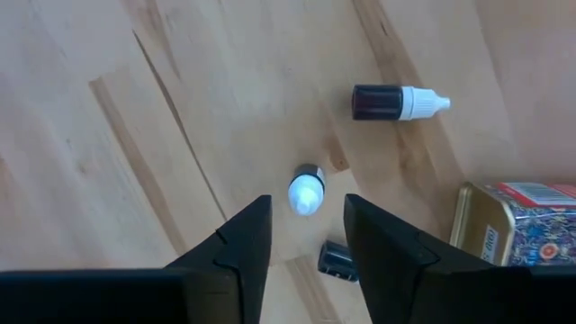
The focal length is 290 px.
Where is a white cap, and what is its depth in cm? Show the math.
Position in the image: (423, 103)
Opposite edges: (424, 89), (424, 117)
Apparent size = 117 - 89 = 28 px
Actual size ~ 1.4 cm
Depth = focal length * actual size / apparent size = 290 * 1.4 / 28 = 14.5 cm
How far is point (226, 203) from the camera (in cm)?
18.9
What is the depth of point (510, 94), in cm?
15.5
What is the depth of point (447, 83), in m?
0.157
